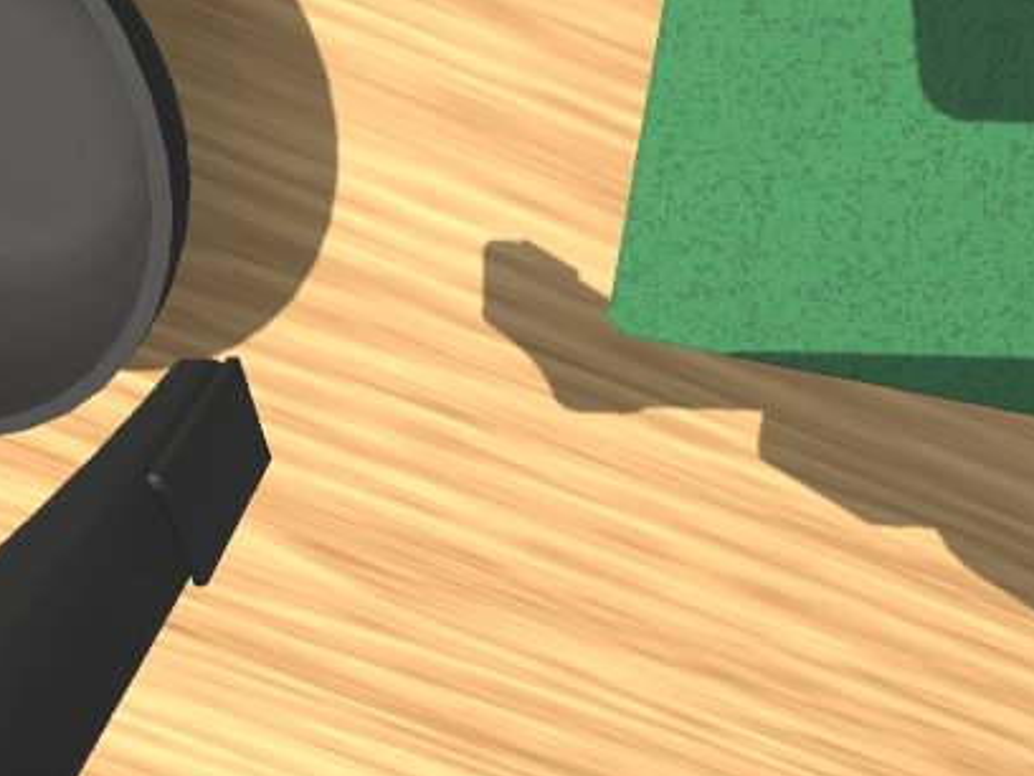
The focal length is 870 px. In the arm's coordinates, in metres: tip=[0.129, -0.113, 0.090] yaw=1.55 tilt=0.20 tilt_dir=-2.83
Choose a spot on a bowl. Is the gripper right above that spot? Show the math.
Bowl: at (26, 153)
Where the gripper would land: (680, 327)
Error right in the image ≈ -0.114 m
Error up in the image ≈ 0.020 m
Image right, in the arm's axes = (cos(yaw), sin(yaw)) = (cos(1.55), sin(1.55)) = (0.021, 1.000)
Image up, in the arm's axes = (-sin(yaw), cos(yaw)) = (-1.000, 0.021)
Move = error right × image right + error up × image up = -0.114 × (0.021, 1.000) + 0.020 × (-1.000, 0.021) = (-0.022, -0.114) m
New position = tip + move = (0.129, -0.113) + (-0.022, -0.114) = (0.107, -0.227) m
Length of the move = √((-0.022)² + (-0.114)²) = 0.116 m
Lined up (within 0.02 m)? 0.116 ≥ 0.02, so no
